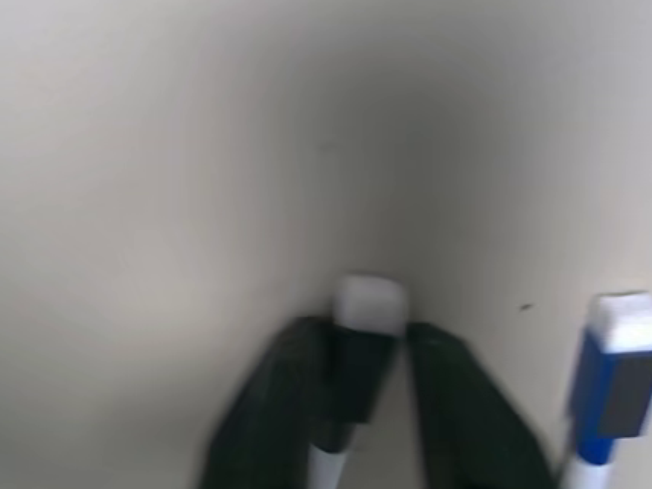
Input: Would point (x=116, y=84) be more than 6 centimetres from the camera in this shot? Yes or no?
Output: Yes.
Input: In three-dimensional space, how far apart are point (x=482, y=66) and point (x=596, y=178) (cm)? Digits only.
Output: 3.0
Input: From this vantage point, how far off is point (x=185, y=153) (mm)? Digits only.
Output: 101
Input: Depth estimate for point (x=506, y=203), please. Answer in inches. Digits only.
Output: 4.3
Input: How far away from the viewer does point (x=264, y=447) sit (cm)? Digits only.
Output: 8.5
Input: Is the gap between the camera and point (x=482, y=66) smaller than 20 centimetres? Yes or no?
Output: Yes.
